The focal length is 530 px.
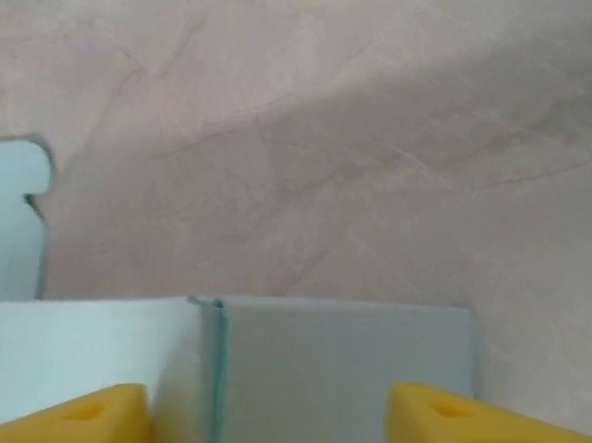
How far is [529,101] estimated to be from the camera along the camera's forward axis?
0.158 meters

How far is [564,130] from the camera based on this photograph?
15.1 centimetres

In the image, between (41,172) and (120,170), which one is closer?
(120,170)

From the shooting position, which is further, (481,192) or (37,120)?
(37,120)

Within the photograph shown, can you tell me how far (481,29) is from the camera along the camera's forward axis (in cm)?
16.8

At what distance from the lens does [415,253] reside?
0.578 feet

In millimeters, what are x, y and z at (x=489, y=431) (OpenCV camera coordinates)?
(26, 28, 73)

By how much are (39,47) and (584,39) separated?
0.374 meters

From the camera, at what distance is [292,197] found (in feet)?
0.697

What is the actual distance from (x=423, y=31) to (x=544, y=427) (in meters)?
0.142

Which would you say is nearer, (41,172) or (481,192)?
(481,192)

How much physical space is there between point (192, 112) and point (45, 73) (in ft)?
0.616

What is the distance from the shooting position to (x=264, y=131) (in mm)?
226

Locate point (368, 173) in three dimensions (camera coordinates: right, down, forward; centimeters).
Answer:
(2.5, -1.7, 19.1)

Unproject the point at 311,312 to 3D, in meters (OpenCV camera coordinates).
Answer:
(0.003, 0.018, 0.105)

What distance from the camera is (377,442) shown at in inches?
4.64

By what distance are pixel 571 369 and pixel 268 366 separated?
95mm

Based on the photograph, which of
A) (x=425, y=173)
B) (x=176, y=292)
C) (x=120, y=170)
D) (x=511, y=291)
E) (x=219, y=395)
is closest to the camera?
(x=219, y=395)

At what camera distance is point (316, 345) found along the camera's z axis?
10.3 centimetres

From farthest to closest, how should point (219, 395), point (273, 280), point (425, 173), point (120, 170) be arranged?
point (120, 170) → point (273, 280) → point (425, 173) → point (219, 395)

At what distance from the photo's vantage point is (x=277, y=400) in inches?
3.65

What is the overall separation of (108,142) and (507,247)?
235mm

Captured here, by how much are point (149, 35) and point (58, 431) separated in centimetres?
26.2
